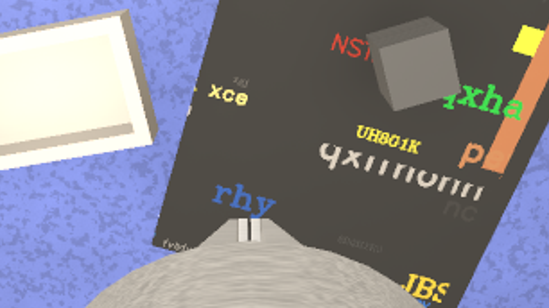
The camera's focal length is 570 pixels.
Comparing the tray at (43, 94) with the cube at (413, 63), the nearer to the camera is the cube.
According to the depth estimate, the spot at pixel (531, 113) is 28.6 cm from the camera.
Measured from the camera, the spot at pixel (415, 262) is 31.8 cm away.
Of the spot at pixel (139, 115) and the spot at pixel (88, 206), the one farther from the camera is the spot at pixel (88, 206).
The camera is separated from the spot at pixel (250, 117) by 28.2 cm.
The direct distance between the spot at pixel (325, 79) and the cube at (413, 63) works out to 4.7 cm.
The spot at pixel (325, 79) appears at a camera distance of 27.6 cm.
